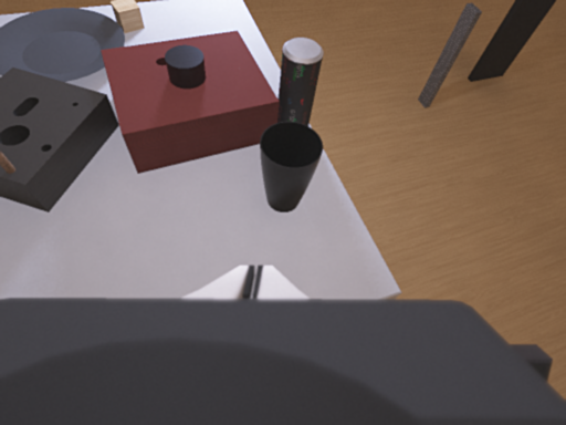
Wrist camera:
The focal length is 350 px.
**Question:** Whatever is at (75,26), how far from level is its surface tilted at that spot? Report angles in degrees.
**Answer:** 20°.

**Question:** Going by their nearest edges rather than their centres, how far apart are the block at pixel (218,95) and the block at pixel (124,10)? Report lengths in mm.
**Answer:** 161mm.

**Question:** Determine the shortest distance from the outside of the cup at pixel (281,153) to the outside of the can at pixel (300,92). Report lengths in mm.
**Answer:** 83mm.

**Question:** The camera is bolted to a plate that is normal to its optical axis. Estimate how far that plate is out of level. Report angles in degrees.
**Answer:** 33°.

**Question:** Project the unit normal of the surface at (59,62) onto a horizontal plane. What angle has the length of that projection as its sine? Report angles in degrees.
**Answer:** 0°.

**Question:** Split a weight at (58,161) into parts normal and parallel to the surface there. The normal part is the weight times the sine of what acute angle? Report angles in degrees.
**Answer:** 0°.

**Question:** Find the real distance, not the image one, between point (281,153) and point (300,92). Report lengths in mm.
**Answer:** 95mm.

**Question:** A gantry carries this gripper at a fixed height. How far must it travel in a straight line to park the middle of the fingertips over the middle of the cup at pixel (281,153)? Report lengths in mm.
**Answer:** 228mm.

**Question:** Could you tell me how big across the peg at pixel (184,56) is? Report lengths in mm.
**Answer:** 50mm.

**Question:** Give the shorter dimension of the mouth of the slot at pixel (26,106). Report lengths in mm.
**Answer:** 19mm.

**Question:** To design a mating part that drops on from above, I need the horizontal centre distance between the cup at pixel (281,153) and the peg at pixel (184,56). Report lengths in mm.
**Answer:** 201mm.

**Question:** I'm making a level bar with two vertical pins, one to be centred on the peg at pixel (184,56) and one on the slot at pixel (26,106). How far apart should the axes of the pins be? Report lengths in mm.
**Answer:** 209mm.

